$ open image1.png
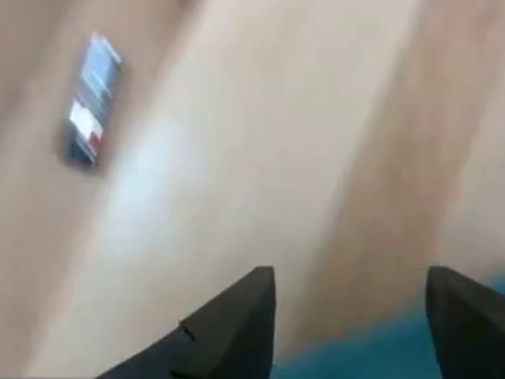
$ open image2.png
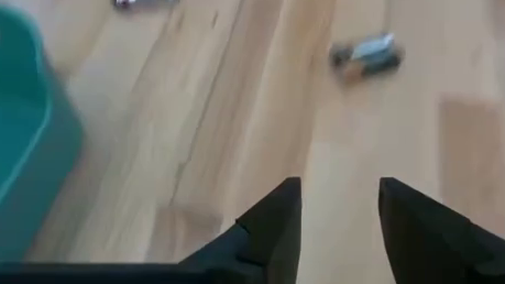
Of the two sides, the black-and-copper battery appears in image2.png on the right.
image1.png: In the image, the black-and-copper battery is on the left.
